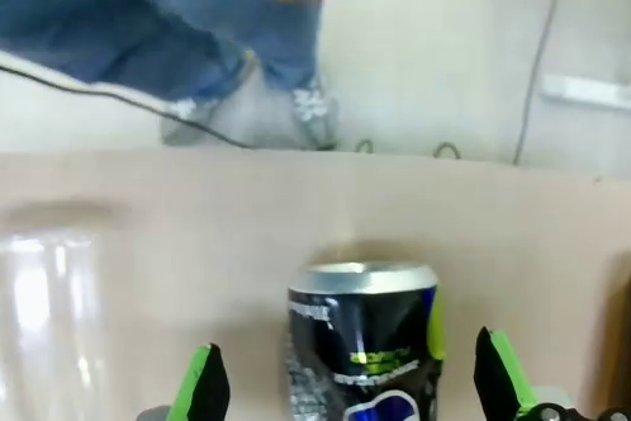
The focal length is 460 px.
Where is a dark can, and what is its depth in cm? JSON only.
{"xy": [366, 335], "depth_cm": 13.5}
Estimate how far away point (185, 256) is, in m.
0.183
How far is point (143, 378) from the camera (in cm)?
18.8
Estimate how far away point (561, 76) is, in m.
0.920
